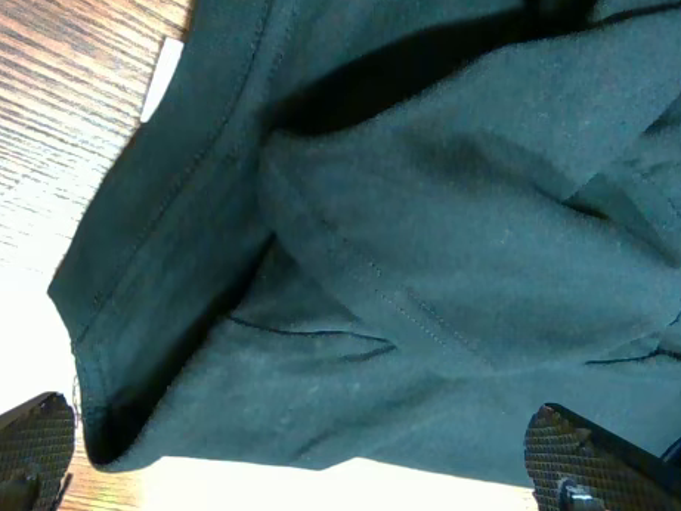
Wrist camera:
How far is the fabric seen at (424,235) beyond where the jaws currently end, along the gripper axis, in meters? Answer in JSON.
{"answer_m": 0.077}
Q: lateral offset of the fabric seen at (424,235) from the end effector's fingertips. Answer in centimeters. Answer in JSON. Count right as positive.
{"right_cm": 4.1}
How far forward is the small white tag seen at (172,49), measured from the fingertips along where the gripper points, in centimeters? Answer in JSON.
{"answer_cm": 7.7}
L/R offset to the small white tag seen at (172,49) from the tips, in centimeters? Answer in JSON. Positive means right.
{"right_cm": -3.7}
